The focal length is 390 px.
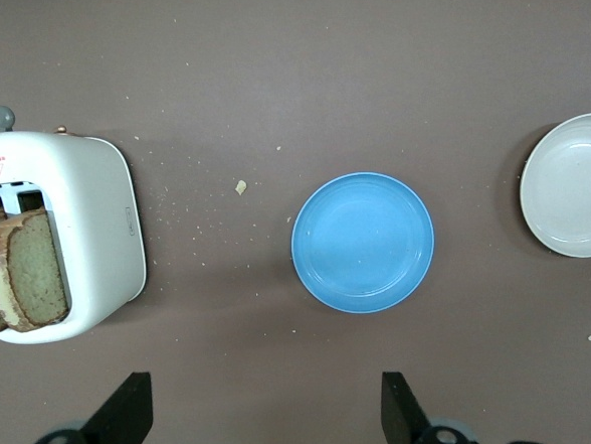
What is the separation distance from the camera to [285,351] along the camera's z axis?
0.583 meters

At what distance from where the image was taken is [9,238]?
0.333 metres

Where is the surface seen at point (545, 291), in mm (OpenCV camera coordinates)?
(376, 105, 581)

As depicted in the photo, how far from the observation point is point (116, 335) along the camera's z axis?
0.573 metres

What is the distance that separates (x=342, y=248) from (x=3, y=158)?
41.0cm

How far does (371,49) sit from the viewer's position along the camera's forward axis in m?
0.532

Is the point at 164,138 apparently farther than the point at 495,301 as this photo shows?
No

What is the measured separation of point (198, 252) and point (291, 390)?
255 millimetres

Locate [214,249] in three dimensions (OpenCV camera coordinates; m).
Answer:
(-0.117, 0.039, 0.561)

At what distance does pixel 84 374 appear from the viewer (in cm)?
57.9

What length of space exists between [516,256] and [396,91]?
298 millimetres

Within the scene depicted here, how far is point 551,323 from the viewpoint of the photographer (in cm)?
58.8

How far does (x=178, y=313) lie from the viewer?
0.571 metres

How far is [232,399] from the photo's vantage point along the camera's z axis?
591mm

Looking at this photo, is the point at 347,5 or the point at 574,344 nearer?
the point at 347,5

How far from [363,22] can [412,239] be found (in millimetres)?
302

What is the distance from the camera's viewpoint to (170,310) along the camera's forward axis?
571mm

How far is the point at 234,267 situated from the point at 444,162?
13.19 inches

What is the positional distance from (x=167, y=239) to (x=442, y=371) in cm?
46.1

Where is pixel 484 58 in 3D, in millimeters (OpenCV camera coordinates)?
(259, -223, 537)

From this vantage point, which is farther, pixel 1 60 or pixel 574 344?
pixel 574 344
